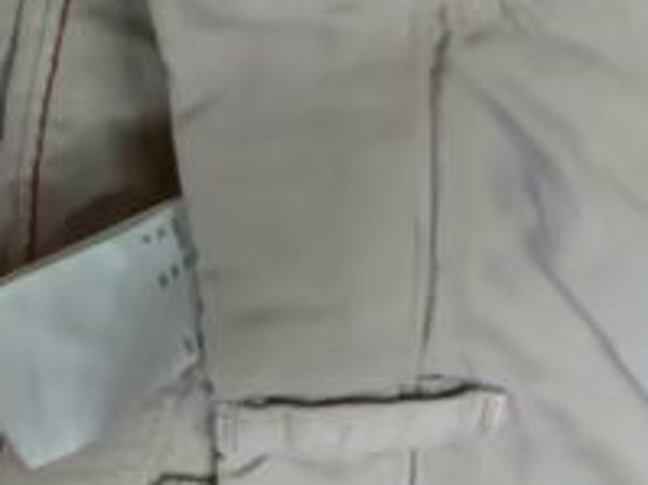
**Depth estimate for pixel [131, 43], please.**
About 7.1 in.

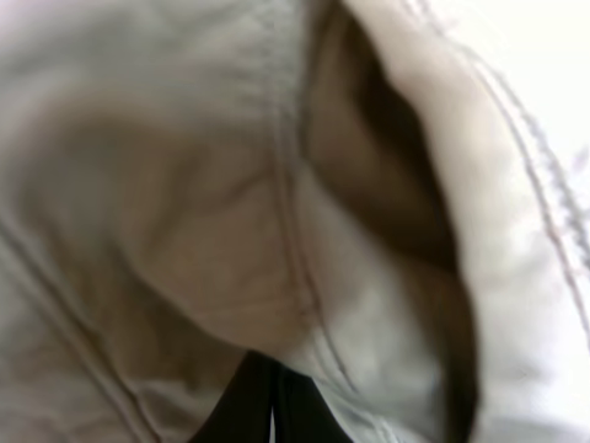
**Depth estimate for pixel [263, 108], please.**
About 4.6 in.

